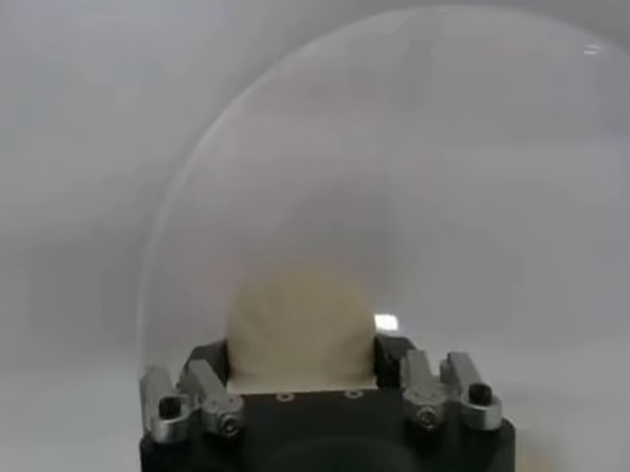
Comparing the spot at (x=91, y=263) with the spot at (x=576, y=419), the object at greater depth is the spot at (x=576, y=419).
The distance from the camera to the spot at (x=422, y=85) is 23.9 cm.
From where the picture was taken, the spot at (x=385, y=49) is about 23.3 cm away.
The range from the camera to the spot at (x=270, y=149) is 22.9 cm.
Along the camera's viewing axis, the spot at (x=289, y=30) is 24.0 cm out.
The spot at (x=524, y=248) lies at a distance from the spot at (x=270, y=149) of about 14.3 cm.
